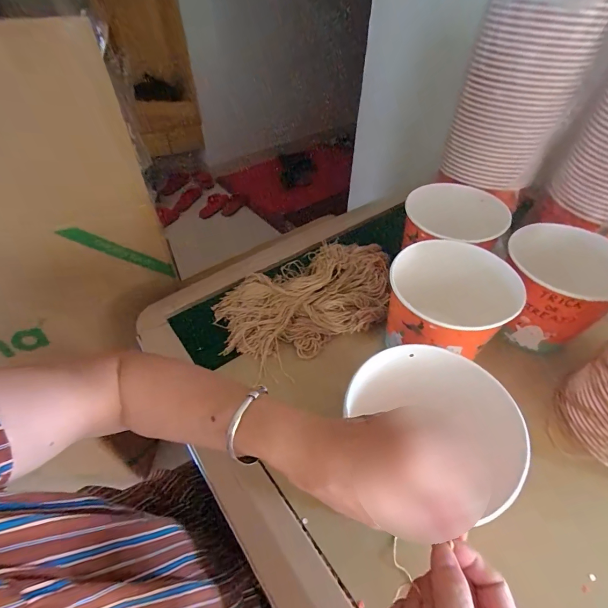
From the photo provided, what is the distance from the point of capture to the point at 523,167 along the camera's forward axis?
1.809 ft

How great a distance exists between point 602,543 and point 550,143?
1.738ft

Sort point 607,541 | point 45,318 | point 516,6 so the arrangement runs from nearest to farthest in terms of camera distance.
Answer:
point 607,541
point 516,6
point 45,318

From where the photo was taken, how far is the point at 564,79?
47.7 cm

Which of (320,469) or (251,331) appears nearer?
(320,469)

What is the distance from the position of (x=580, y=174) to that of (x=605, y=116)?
7.7 cm

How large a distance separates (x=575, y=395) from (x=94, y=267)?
0.722 metres

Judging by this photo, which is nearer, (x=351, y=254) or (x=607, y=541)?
(x=607, y=541)

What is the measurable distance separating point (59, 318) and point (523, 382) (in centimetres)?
74.0

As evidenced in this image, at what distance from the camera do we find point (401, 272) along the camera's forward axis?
1.593 ft

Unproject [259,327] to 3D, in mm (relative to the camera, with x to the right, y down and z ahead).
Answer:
(-68, 35, 522)

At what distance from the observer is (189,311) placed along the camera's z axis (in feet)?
1.915

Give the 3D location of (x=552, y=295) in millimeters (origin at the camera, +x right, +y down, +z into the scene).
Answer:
(314, -11, 438)

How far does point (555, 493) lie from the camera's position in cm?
39.0

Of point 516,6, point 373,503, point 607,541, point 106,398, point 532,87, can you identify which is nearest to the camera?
point 373,503

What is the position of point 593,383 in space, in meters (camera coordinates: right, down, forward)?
(0.353, 0.097, 0.423)

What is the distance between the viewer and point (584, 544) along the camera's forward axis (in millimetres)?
363

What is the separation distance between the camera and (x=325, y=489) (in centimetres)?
22.7

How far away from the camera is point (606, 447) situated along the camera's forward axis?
397 millimetres

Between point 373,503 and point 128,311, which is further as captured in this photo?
point 128,311

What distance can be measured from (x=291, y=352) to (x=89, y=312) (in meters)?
0.379

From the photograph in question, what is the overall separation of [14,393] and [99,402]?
0.193 ft

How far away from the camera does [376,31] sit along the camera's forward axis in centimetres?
100.0
